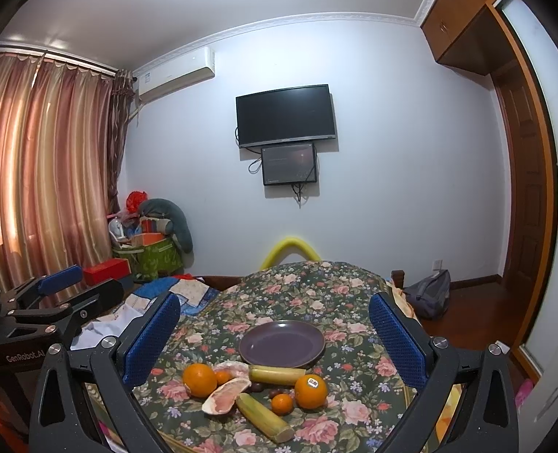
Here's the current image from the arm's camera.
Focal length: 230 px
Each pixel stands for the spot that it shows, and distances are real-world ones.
<question>Quick check: how far is point (150, 171) from point (439, 235)?</question>
<answer>2.66 m</answer>
<question>Which is closer: point (312, 312), point (439, 235)?</question>
<answer>Point (312, 312)</answer>
<question>please estimate depth for point (347, 392)</question>
<answer>0.31 m</answer>
<question>Point (427, 292) — depth?</question>
<answer>1.26 m</answer>
<question>How much farther into the scene does point (150, 171) lie than point (207, 321)?</question>
<answer>1.35 m</answer>
<question>Let me know the depth of point (154, 140).</question>
<answer>1.85 m</answer>
